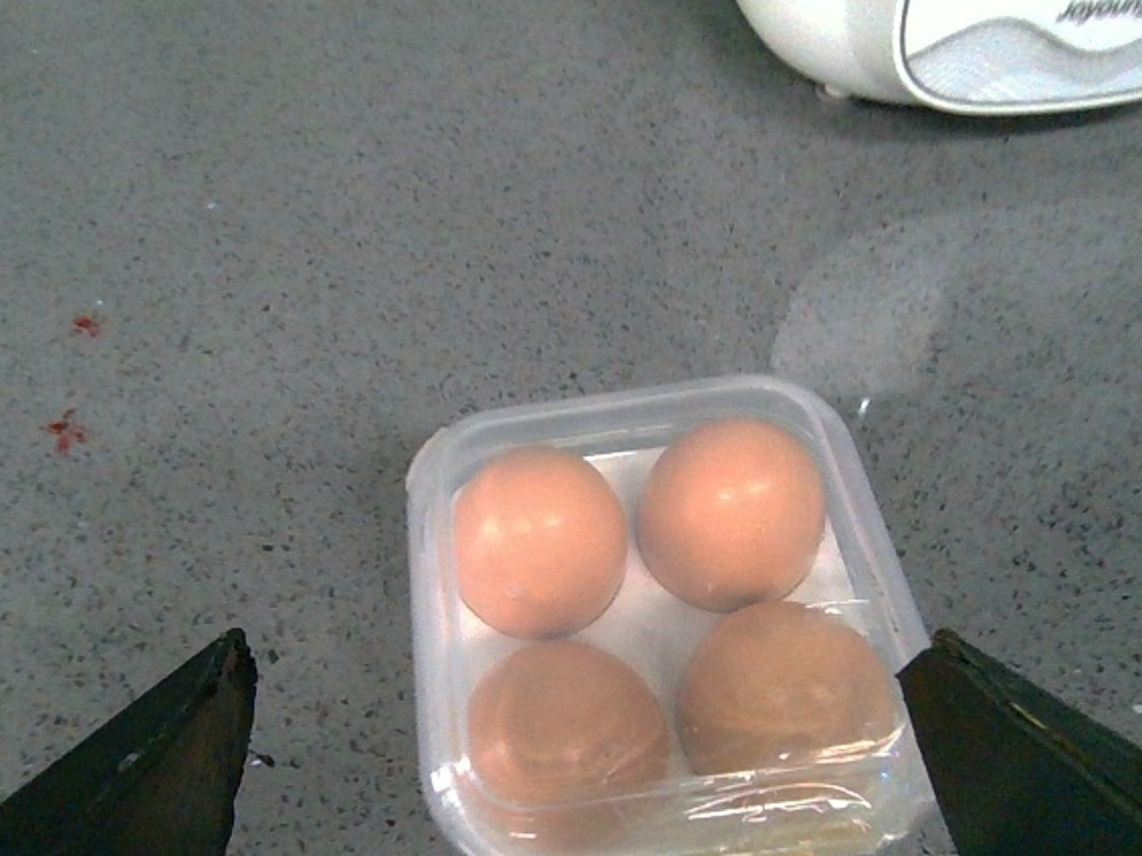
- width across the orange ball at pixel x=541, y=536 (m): 0.036
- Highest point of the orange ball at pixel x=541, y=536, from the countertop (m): 0.061
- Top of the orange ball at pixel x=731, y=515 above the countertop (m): 0.062
